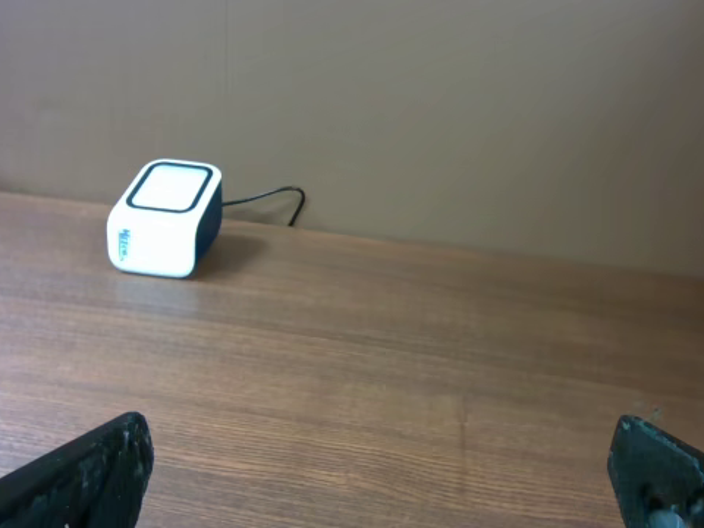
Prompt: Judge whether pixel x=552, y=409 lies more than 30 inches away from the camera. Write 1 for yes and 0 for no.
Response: 0

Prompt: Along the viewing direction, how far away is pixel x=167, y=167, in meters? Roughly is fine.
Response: The depth is 0.54 meters.

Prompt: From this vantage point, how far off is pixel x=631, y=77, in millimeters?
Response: That's 512 millimeters.

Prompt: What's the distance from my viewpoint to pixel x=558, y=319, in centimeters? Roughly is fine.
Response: 48 centimeters or so.

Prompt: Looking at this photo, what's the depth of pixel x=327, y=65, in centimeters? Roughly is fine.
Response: I'd say 55 centimeters.

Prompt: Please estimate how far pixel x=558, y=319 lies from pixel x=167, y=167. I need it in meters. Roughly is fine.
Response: roughly 0.46 meters

